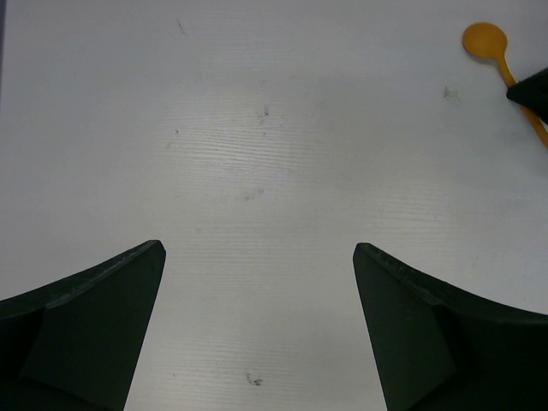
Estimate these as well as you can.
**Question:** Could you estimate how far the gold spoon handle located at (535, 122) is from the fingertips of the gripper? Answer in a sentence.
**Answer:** The gap from the gripper tips to the gold spoon handle located at (535, 122) is around 35.4 cm.

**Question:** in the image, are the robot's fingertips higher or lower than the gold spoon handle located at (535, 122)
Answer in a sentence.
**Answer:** In the image, the robot's fingertips appear lower than the gold spoon handle located at (535, 122).

